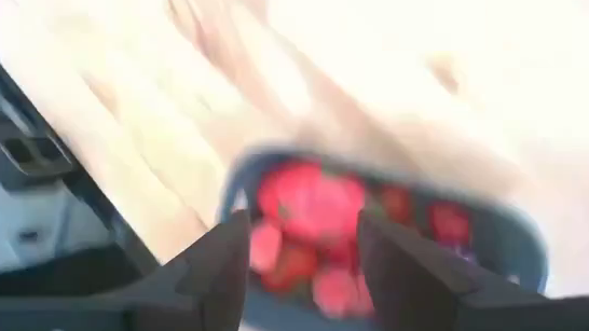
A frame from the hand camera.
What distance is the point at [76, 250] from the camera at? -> 12.2in
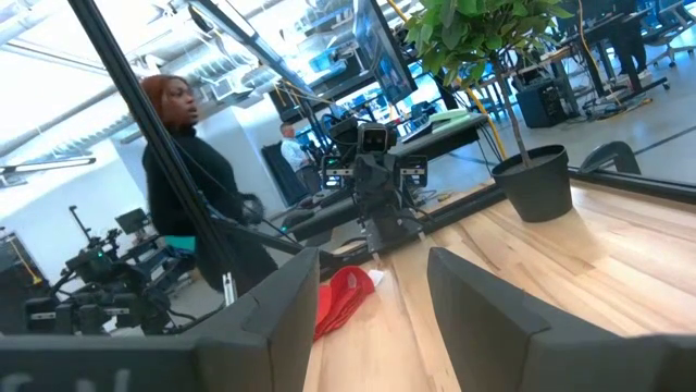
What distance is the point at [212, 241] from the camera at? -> 30.5in
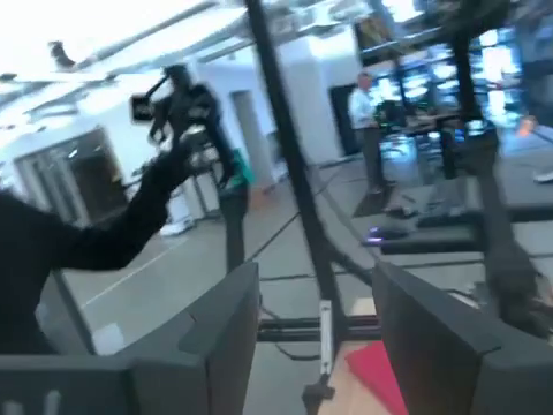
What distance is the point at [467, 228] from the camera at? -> 42.7in
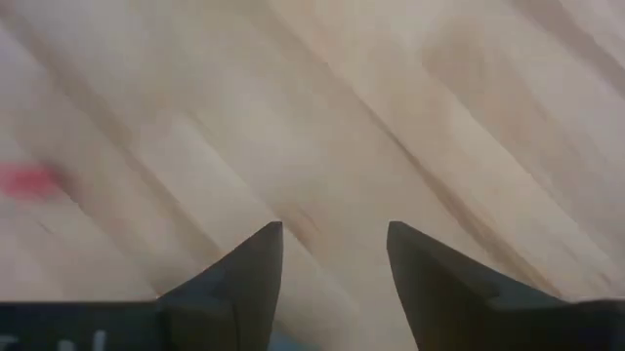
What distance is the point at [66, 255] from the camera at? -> 8.4in
